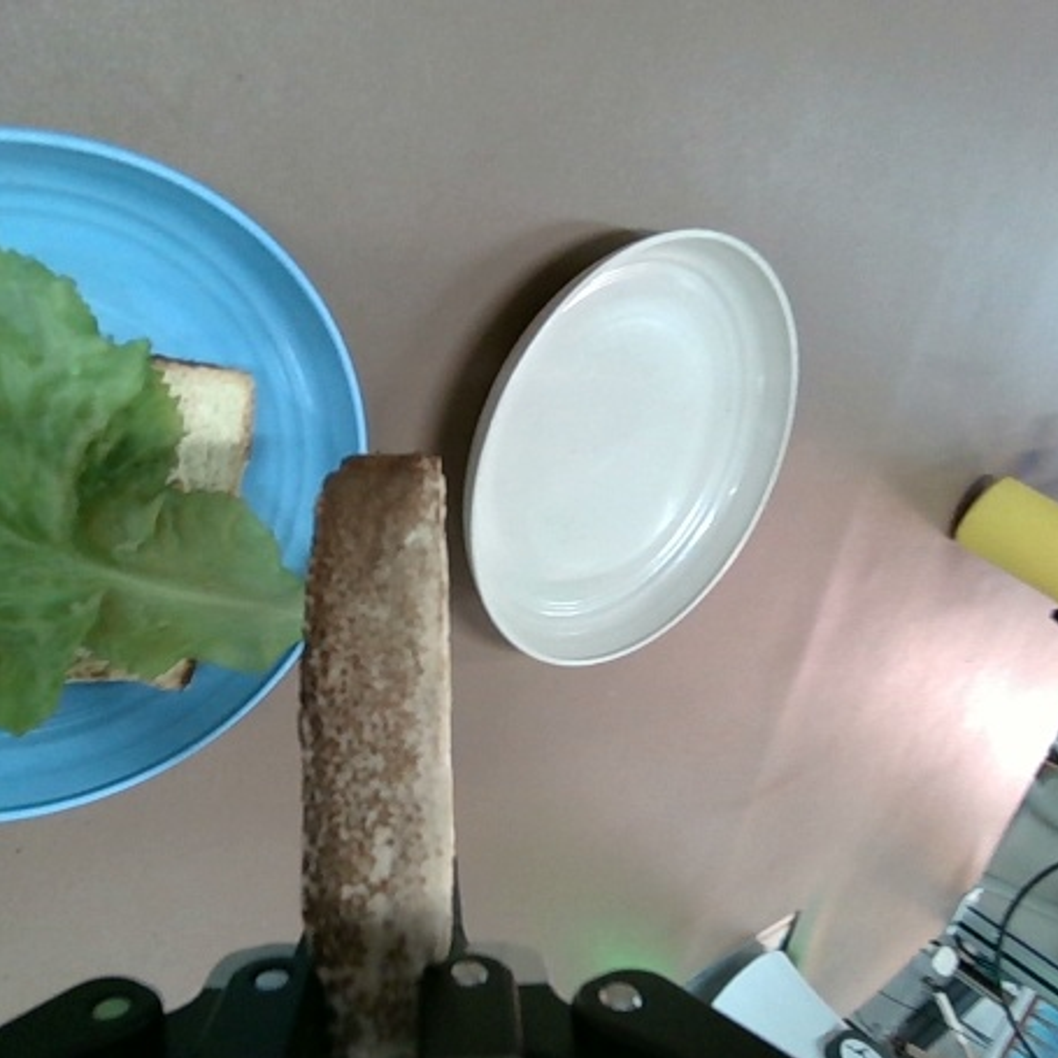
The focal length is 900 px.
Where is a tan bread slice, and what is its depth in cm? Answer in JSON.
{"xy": [375, 663], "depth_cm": 11.7}
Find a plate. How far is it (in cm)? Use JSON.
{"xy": [633, 431], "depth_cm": 41.9}
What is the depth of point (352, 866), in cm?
11.4
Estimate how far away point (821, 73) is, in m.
0.41
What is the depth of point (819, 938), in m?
0.95
